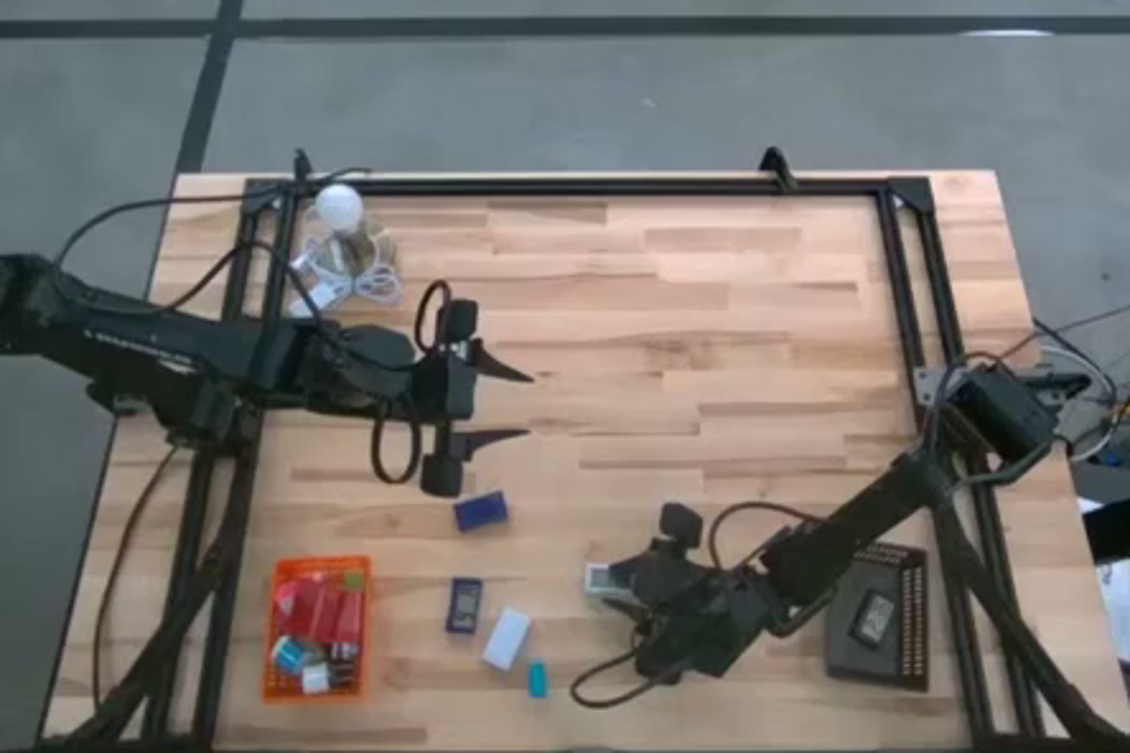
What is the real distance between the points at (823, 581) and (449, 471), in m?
0.365
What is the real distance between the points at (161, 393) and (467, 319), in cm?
35.4
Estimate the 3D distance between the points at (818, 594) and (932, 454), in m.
0.189
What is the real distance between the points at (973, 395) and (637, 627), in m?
0.424
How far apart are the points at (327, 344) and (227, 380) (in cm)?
10.7
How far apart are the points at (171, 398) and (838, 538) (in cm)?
69.5
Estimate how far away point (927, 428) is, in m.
0.677
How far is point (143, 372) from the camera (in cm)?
83.8
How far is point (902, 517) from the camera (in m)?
0.690
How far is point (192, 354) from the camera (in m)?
0.687
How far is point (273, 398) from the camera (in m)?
0.687
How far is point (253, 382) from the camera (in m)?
0.687
